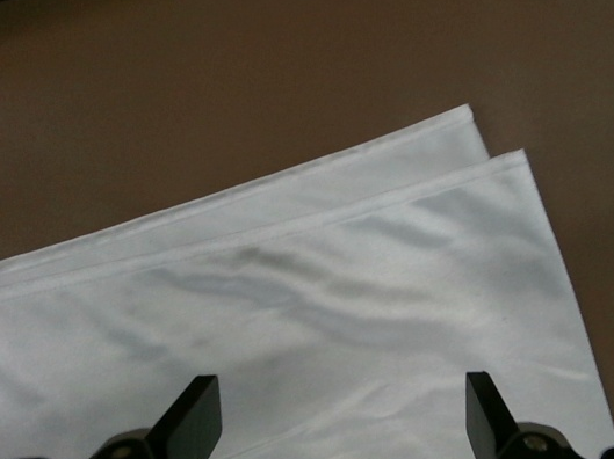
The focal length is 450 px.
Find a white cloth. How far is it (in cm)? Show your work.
Position in the image: (442, 144)
Endpoints: (39, 278), (477, 132)
Size in the image = sqrt((477 - 39)^2 + (278 - 132)^2) = 462 px
True size ≈ 30.2 cm
Depth = focal length * true size / size in the image = 450 * 30.2 / 462 = 29.4 cm
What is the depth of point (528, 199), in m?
0.301
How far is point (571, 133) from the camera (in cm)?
31.0
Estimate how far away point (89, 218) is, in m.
0.292
